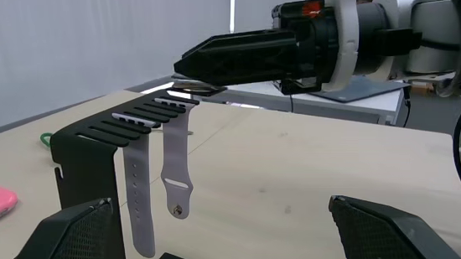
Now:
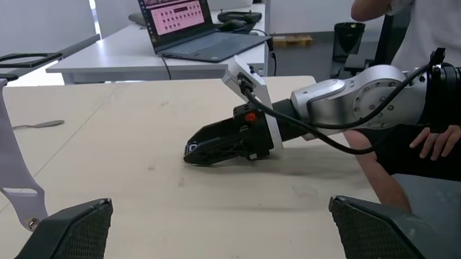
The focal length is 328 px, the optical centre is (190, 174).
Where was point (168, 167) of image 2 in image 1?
[277, 192]
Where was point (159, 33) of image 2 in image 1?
hidden
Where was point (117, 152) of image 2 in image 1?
[235, 169]
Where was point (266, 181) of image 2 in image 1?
hidden
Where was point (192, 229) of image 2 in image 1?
[290, 251]
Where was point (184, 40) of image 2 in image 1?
hidden
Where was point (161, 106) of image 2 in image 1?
[280, 136]
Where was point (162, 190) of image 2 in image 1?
[269, 211]
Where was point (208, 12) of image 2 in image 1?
hidden
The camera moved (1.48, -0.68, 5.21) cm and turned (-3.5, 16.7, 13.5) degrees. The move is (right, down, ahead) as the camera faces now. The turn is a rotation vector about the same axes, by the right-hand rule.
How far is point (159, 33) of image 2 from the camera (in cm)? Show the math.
Same point in image 1: hidden, so can't triangulate
Depth by eye ≈ 99.7 cm
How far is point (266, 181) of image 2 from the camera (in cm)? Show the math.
Same point in image 1: hidden, so can't triangulate
Depth by eye ≈ 36.1 cm
